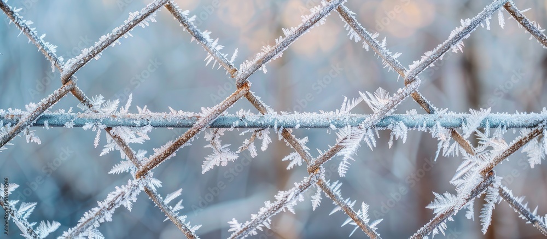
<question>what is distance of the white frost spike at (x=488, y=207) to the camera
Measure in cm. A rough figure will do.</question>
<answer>16 cm.</answer>
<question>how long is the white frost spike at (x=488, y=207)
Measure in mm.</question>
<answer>20 mm.</answer>
